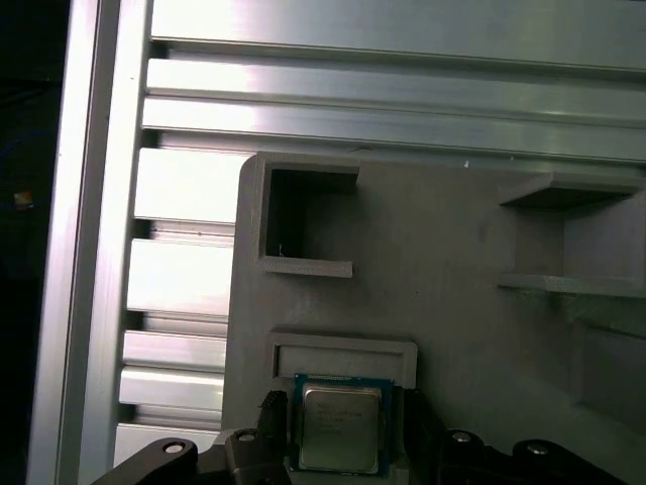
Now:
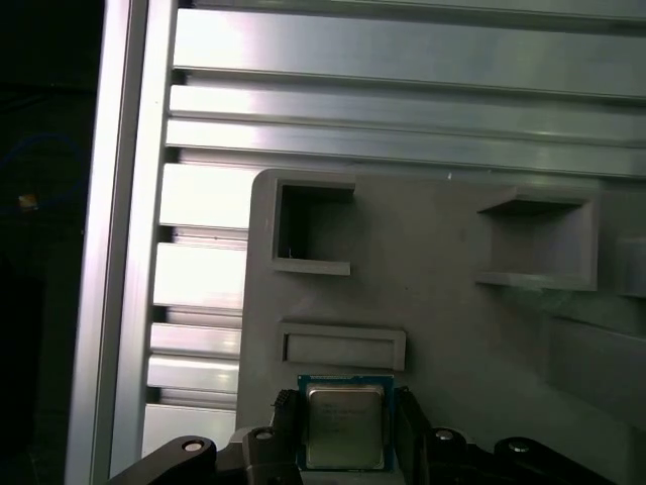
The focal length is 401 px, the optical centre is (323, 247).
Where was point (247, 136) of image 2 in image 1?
[235, 117]
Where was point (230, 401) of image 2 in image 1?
[214, 420]
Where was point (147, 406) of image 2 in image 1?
[119, 426]
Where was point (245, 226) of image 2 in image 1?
[232, 220]
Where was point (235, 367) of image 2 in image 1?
[220, 381]
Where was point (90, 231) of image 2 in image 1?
[55, 226]
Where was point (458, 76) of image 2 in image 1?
[477, 49]
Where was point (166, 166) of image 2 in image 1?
[142, 151]
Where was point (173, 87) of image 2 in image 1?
[150, 61]
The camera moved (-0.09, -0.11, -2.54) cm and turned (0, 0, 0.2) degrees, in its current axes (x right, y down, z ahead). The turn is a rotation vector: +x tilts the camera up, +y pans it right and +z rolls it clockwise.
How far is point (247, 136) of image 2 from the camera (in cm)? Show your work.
Same point in image 1: (235, 117)
Lens distortion: small
Without the rotation = (235, 117) rotated by (0, 0, -0.2) degrees = (235, 117)
Shift in y = 117 − 136 = -19 px
Pixels from centre = 117 − 247 = -130 px
Depth = (focal length × move down − pixels from centre × move ahead) ÷ shift = (401 × (-0.11) − (-130) × (-2.54)) ÷ (-19) = (-44.11 − 330.2) ÷ (-19) = -374.31 ÷ (-19) = 19.7 cm
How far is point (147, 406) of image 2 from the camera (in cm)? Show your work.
Same point in image 1: (119, 426)
Lens distortion: small
Without the rotation = (119, 426) rotated by (0, 0, -0.2) degrees = (120, 427)
Shift in x = 120 − 147 = -27 px
Pixels from centre = 120 − 323 = -203 px
Depth = (focal length × move right − pixels from centre × move ahead) ÷ shift = (401 × (-0.09) − (-203) × (-2.54)) ÷ (-27) = (-36.09 − 515.62) ÷ (-27) = -551.71 ÷ (-27) = 20.4 cm
